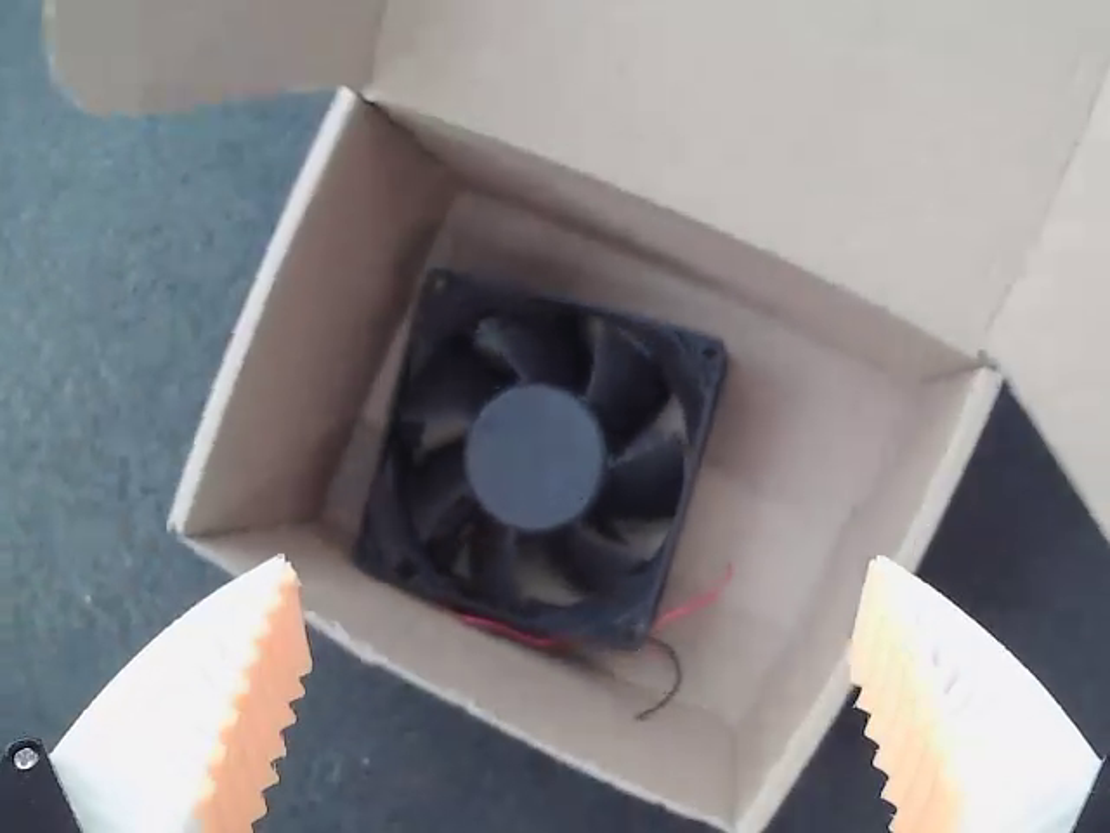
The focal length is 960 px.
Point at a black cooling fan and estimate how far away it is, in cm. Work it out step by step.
Pixel: (548, 420)
Opposite edges: (500, 623), (578, 304)
Span in the image = √((578 − 500)² + (623 − 304)²) = 328 px
Real span ≈ 10.0 cm
Distance from the camera = focal length × real span ÷ span in the image = 960 × 10.0 ÷ 328 = 29.3 cm
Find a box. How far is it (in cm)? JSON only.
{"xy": [861, 190], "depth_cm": 19.2}
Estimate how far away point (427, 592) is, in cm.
29.1
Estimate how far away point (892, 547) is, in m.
0.213
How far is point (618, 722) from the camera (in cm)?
26.2
